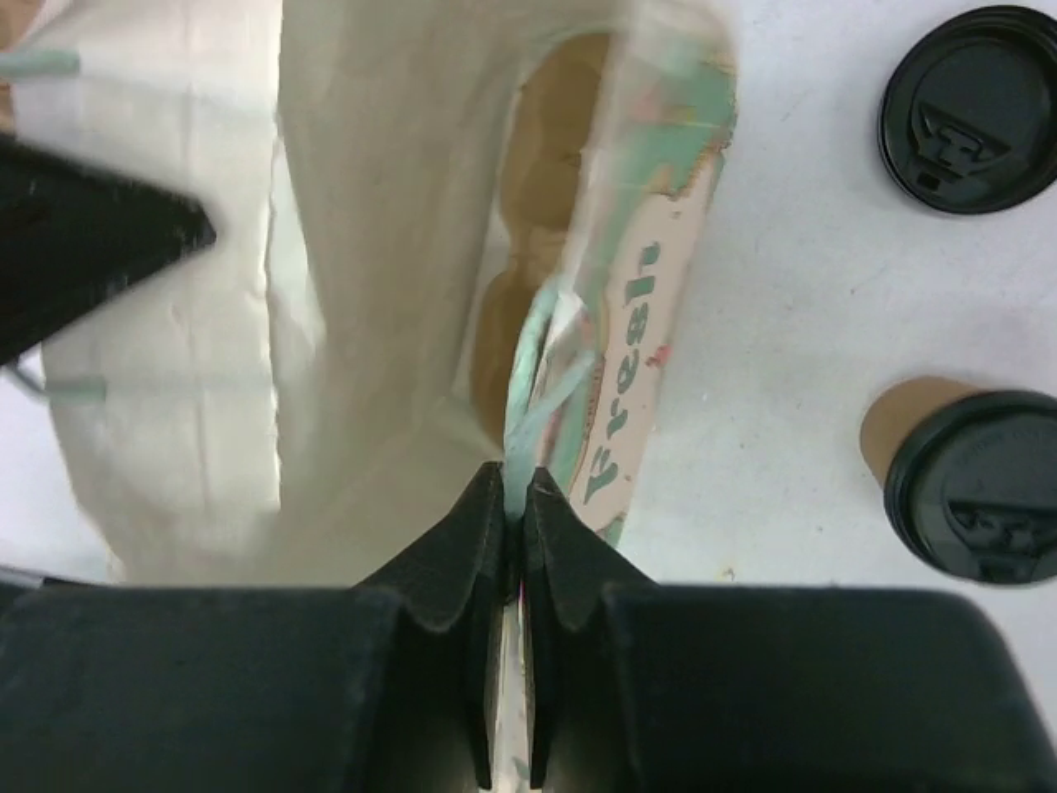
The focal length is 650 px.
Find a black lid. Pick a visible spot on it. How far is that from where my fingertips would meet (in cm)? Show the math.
Where the fingertips would meet: pixel (512, 476), depth ~ 14.9 cm
Black lid: pixel (970, 488), depth ~ 27.6 cm
Forward = object depth - fingertip depth = 27.6 - 14.9 = 12.7 cm
Right of the fingertips ~ 19.4 cm
Down from the fingertips ~ 2.2 cm
Straight-line distance = sqrt(forward**2 + right**2 + down**2) = sqrt(12.7**2 + 19.4**2 + 2.2**2) = 23.3 cm
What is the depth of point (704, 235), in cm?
35.5
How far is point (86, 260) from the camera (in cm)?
14.3
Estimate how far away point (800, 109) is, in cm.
33.1
